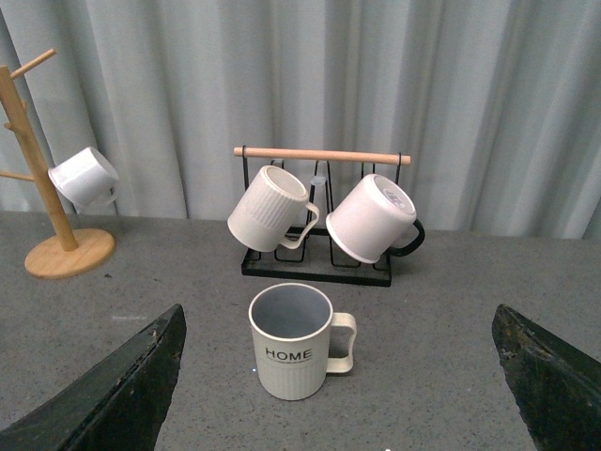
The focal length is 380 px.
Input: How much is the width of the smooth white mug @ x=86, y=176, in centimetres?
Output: That'd be about 8.0 cm.
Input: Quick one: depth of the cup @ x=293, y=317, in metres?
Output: Its depth is about 0.428 m.
